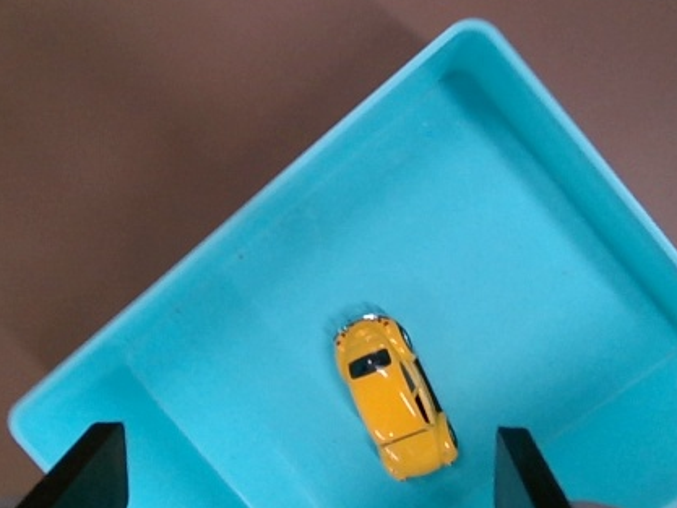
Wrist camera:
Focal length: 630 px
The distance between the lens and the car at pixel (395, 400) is 376 millimeters.
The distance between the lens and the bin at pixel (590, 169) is 287 millimeters.
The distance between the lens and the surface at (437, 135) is 375 millimeters.
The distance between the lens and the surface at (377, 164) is 385 millimeters.
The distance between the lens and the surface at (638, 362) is 385 millimeters.
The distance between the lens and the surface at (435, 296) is 398 millimeters.
